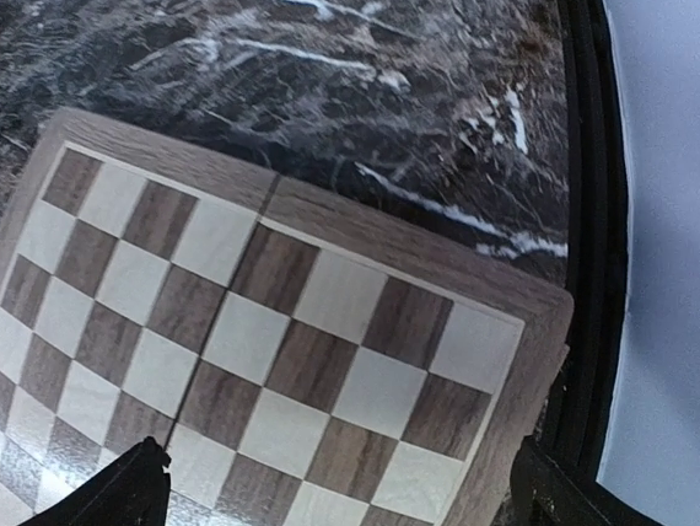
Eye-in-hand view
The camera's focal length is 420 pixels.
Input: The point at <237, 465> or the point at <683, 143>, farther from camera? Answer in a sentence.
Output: Of the point at <237, 465> and the point at <683, 143>, the one sitting further away is the point at <683, 143>.
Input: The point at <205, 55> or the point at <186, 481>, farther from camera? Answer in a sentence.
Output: Of the point at <205, 55> and the point at <186, 481>, the one sitting further away is the point at <205, 55>.
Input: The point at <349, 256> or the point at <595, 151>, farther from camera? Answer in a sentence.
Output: Of the point at <349, 256> and the point at <595, 151>, the one sitting further away is the point at <595, 151>.
